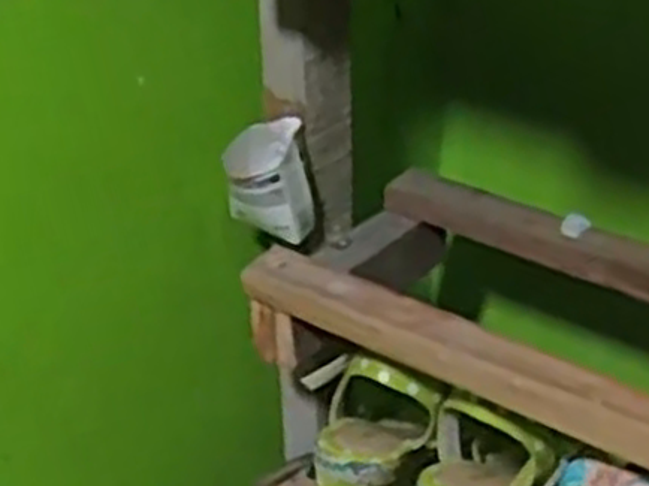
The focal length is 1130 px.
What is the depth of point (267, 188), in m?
0.751
